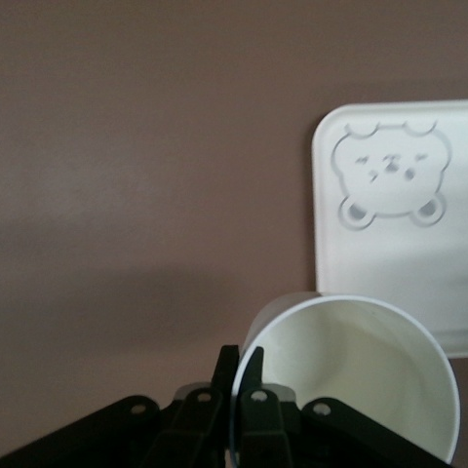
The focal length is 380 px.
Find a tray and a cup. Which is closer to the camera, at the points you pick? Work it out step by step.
Tray: at (444, 199), depth ≈ 32.9 cm
Cup: at (355, 350), depth ≈ 20.0 cm
Depths: 20.0 < 32.9
Answer: cup
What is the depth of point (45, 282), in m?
0.332
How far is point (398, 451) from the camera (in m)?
0.092
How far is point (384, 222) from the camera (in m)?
0.330
